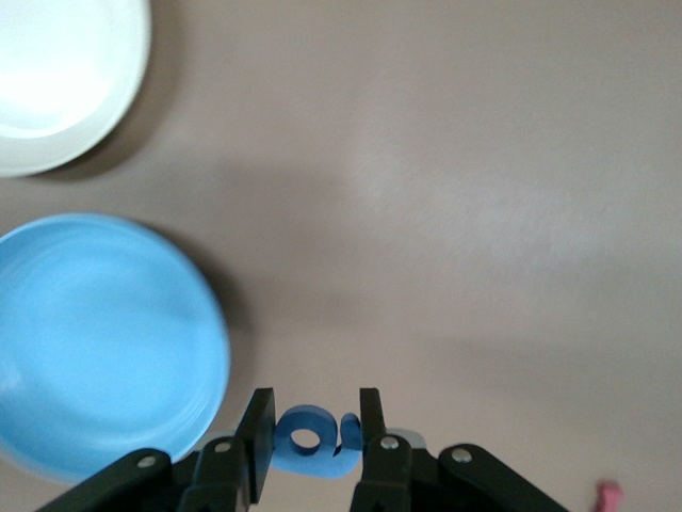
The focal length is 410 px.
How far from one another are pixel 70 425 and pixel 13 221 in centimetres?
15.9

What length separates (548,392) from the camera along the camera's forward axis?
31.4 centimetres

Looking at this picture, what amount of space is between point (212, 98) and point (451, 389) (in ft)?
0.90

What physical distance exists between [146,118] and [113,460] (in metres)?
0.26

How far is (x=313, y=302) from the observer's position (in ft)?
1.00

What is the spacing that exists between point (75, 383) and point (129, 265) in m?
0.10

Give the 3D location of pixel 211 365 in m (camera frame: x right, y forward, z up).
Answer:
(-0.094, 0.294, -0.077)

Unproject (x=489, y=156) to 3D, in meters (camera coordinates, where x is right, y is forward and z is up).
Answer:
(0.104, 0.291, 0.072)

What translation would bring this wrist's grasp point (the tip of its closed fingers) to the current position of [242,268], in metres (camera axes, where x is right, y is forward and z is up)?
(-0.063, 0.139, 0.052)

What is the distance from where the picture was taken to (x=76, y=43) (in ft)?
0.92

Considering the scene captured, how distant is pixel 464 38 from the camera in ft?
0.92

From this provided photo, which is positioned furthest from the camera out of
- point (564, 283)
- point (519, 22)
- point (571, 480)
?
point (571, 480)

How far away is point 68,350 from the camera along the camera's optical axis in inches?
12.03

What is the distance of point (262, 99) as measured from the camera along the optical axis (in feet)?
0.94

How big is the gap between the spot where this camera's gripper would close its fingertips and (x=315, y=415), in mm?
18

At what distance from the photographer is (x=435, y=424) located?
12.49 inches

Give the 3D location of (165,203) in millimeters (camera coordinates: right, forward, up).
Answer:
(-128, 297, 39)

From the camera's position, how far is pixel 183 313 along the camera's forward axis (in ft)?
0.97

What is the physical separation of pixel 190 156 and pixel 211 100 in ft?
0.14

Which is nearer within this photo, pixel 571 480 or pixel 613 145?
pixel 613 145

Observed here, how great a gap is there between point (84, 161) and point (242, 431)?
258 millimetres

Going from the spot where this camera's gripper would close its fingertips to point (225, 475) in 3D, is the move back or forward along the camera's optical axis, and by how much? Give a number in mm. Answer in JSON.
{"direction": "back", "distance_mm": 64}

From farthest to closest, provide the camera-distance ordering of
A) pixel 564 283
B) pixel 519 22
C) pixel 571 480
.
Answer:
pixel 571 480, pixel 564 283, pixel 519 22

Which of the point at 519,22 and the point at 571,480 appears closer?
the point at 519,22

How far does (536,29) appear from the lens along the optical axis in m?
0.28

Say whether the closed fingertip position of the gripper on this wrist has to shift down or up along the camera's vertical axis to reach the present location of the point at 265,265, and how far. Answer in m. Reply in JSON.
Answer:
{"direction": "up", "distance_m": 0.054}

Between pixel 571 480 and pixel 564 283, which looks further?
pixel 571 480
